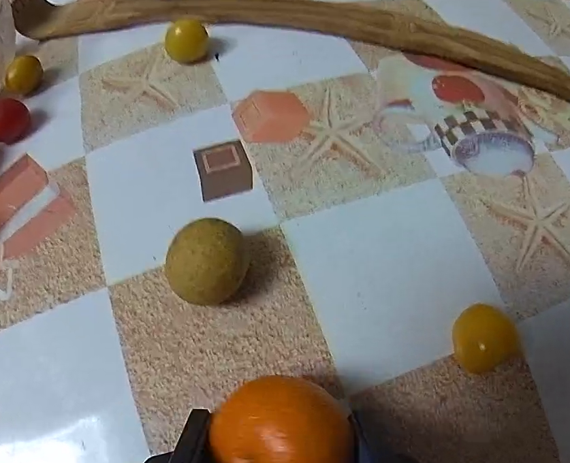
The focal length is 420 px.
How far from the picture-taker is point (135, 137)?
0.170 meters

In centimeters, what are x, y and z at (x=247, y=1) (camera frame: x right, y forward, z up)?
(-1.9, 20.2, 12.6)

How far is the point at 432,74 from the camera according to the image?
186 mm

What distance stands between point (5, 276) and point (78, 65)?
12.1cm

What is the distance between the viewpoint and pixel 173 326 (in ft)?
0.437

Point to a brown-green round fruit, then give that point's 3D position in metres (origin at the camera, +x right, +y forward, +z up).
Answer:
[206,261], at (-0.023, 0.120, -0.008)

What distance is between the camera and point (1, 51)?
17.2 centimetres

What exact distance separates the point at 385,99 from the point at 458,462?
0.484 ft

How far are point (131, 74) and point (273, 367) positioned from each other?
15.6cm

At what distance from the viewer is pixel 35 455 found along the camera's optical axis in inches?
4.43

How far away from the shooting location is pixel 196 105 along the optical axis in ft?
0.579

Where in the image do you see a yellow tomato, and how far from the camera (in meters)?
[484,338], 0.114 meters

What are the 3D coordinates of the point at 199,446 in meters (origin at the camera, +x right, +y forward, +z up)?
(-0.021, 0.091, -0.052)

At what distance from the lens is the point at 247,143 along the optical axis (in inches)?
6.53

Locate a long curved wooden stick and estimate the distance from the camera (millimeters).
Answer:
(378, 38), 189 millimeters

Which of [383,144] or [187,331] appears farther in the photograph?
[383,144]

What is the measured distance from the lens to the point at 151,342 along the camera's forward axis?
131 millimetres

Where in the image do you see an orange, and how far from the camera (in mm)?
(281,446), 87 mm

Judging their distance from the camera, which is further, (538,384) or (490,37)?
(490,37)

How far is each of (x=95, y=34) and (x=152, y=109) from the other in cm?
8.9

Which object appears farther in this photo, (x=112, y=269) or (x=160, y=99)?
(x=160, y=99)
